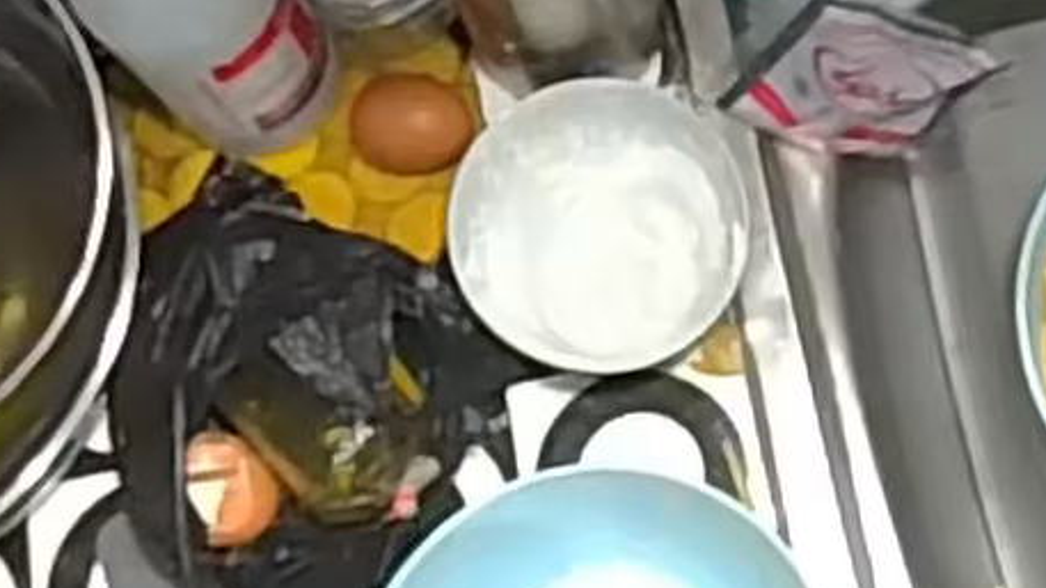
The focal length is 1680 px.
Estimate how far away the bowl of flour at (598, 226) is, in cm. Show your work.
Edges: (446, 226), (751, 226)
Real size ≈ 12.5 cm
Size in the image = 751 − 446 = 305 px
Depth = focal length × real size ÷ size in the image = 1680 × 12.5 ÷ 305 = 68.9 cm
